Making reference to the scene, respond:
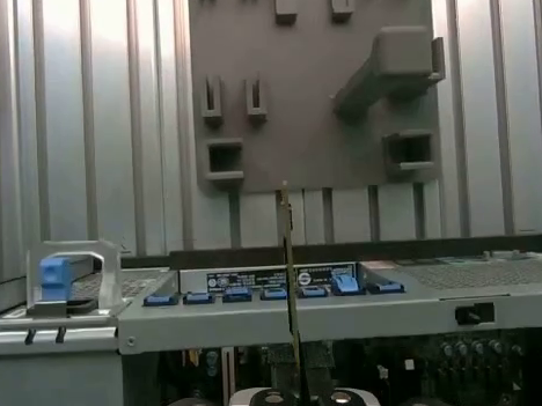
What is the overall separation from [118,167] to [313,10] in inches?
8.29

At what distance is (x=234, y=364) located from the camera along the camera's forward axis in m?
0.357

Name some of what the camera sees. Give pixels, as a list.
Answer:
- ram (287,261)

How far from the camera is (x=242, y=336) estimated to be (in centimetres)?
21.9

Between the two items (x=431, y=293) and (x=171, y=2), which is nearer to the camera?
(x=431, y=293)

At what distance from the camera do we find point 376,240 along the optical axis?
39.3cm

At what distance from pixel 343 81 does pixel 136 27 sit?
18.2 cm

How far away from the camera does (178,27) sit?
0.387 metres

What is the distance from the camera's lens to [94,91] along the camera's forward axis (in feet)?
1.255

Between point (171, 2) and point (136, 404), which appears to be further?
point (171, 2)

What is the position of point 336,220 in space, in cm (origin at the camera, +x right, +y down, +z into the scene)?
(5.6, 1.5, 39.2)

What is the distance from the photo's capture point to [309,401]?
0.123 metres

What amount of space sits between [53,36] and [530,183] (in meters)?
0.430

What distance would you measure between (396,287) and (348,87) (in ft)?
0.509

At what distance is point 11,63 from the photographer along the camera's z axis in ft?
1.247

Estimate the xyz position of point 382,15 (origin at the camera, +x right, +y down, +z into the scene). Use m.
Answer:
(0.096, -0.161, 0.388)

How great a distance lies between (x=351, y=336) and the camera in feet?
0.725
